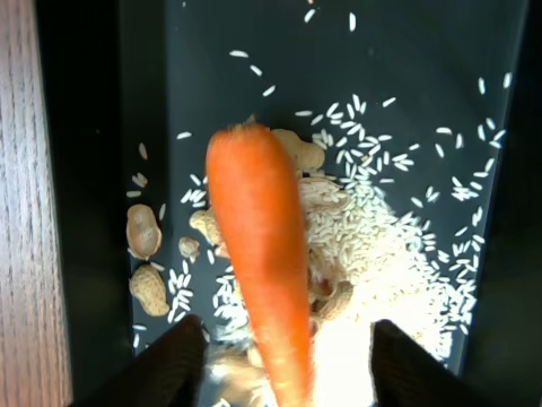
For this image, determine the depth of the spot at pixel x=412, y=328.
174mm.
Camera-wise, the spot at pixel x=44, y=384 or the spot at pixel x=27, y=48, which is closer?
The spot at pixel x=27, y=48.
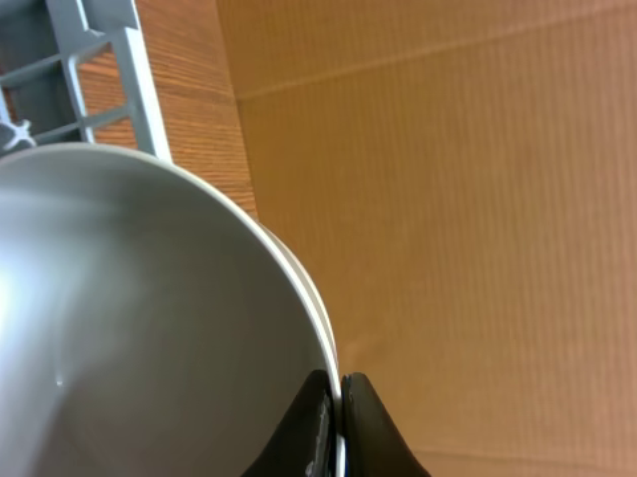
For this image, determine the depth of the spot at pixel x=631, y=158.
335mm.
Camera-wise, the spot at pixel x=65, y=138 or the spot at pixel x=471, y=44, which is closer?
The spot at pixel x=65, y=138.
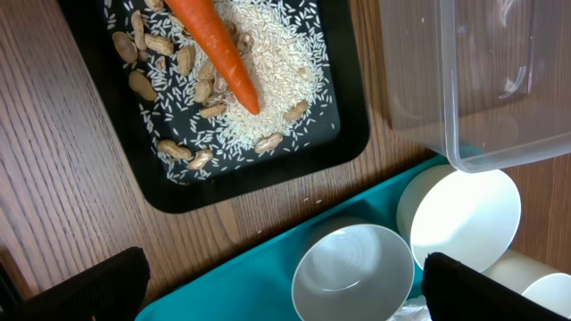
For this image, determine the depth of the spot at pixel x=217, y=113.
241mm.
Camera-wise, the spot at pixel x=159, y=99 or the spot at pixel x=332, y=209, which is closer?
The spot at pixel x=159, y=99.
